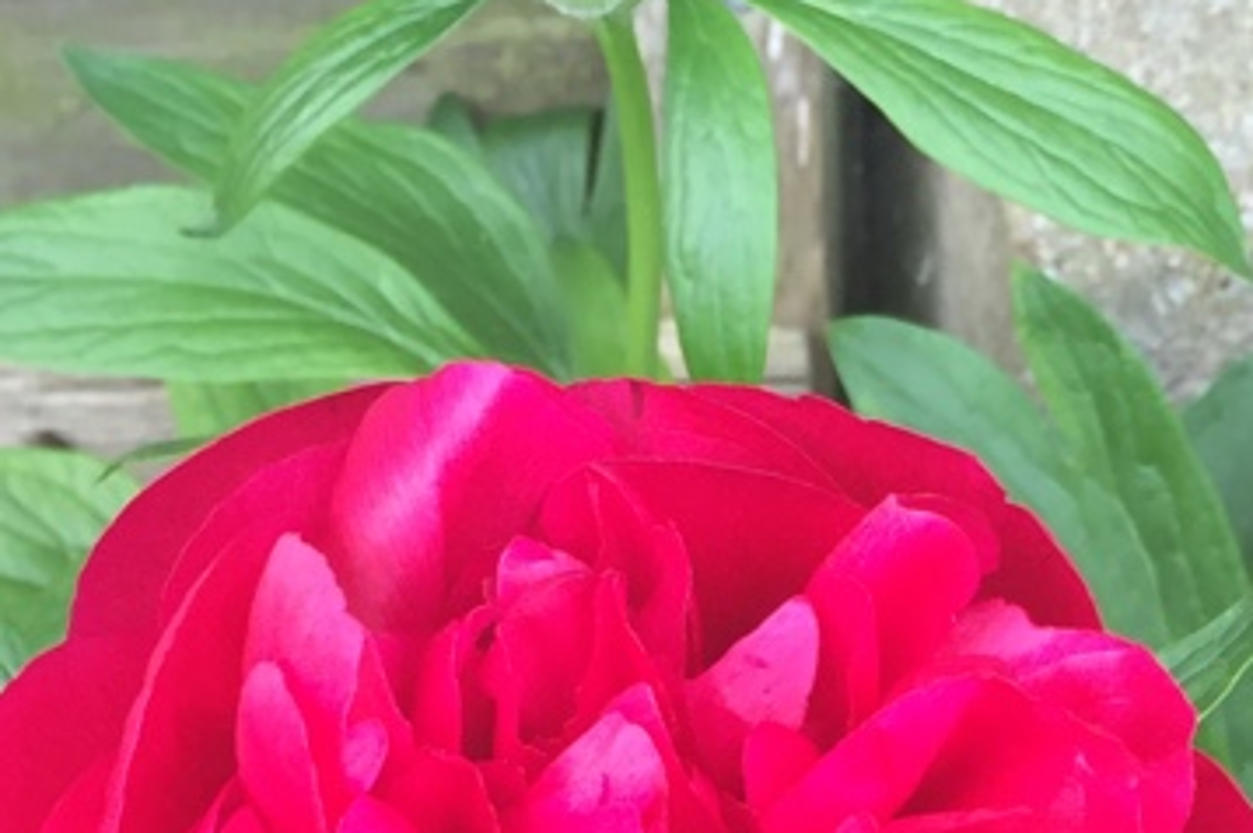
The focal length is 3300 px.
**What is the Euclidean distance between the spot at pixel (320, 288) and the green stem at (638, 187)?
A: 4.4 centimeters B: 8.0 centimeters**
A

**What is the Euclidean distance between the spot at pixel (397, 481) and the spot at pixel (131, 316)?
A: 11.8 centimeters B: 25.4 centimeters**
A

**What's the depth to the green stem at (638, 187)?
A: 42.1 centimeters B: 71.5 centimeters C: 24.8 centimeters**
A

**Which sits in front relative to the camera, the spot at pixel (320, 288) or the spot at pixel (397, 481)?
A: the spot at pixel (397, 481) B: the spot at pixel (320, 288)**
A

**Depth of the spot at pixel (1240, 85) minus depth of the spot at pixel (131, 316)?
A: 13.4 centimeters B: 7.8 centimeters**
B

